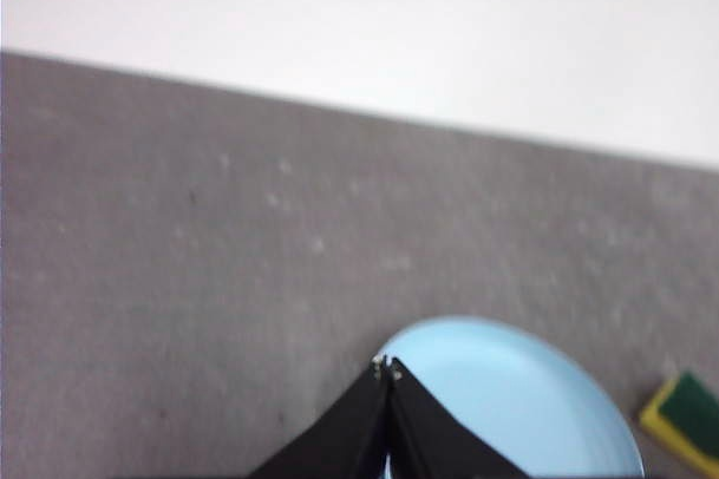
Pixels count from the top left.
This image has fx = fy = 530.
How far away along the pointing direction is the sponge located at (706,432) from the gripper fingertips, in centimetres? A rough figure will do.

I'd say 26 cm.

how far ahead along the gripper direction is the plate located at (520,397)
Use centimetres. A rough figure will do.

24 cm along the approach axis.

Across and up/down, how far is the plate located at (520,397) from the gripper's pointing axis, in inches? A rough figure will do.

To center the plate located at (520,397) on the tool axis, the gripper moves 4 in to the right and 7 in down.

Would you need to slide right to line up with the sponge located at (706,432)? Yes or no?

yes

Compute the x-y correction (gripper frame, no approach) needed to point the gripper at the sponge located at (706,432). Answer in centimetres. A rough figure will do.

Shift 27 cm to the right and 21 cm down.

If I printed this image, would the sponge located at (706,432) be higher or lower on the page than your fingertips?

In the image, the sponge located at (706,432) appears lower than the fingertips.

